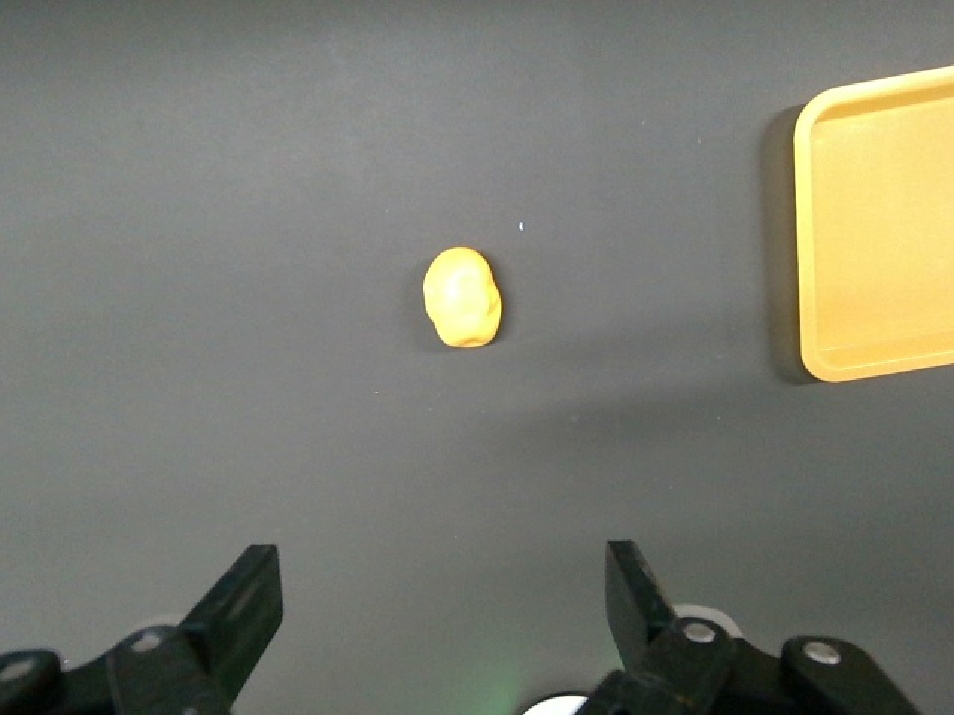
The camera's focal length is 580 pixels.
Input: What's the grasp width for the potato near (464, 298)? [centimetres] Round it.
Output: Around 7 centimetres across.
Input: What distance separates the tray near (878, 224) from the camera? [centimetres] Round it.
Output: Roughly 53 centimetres.
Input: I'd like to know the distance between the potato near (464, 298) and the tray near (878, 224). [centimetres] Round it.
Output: That's roughly 39 centimetres.
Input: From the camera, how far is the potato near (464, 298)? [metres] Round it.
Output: 0.51 metres or so.
